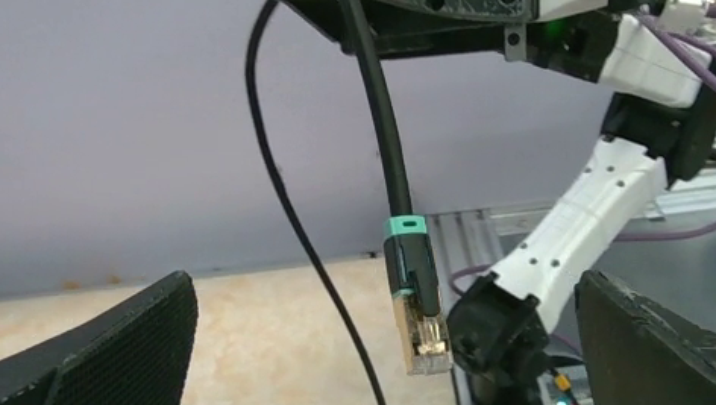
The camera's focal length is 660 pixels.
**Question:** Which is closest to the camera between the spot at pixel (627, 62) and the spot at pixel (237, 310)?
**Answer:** the spot at pixel (627, 62)

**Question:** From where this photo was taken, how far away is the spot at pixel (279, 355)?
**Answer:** about 749 mm

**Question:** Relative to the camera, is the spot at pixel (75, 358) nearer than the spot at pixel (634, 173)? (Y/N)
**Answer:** Y

